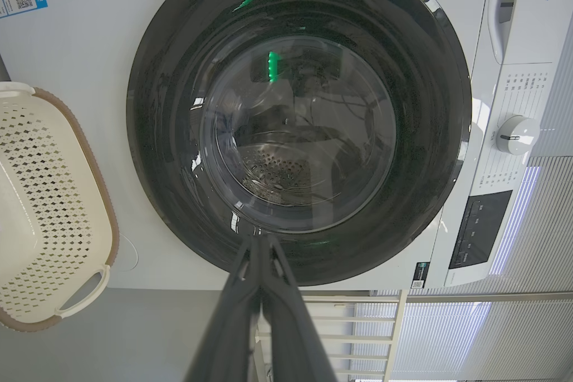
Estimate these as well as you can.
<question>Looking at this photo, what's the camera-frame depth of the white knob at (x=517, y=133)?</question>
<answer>Approx. 360 mm</answer>
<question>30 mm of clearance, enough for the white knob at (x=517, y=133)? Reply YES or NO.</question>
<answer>NO</answer>
